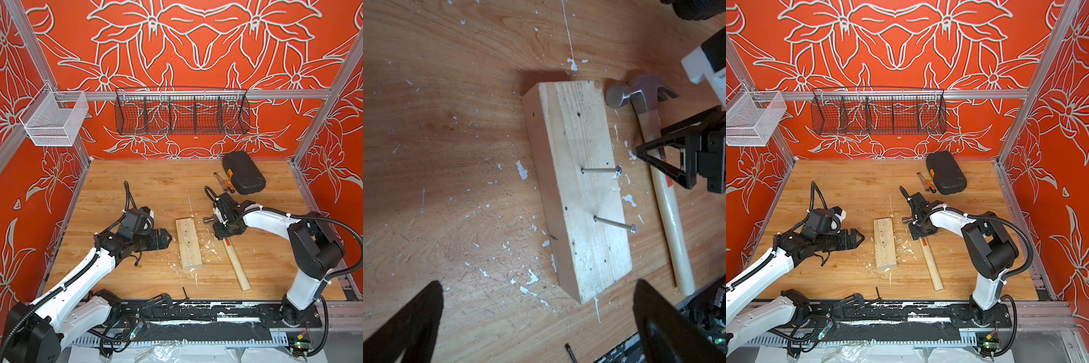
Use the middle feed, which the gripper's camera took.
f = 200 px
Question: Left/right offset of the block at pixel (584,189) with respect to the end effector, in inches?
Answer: Estimate: 2 in right.

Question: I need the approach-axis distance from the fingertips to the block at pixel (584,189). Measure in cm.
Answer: Estimated 11 cm.

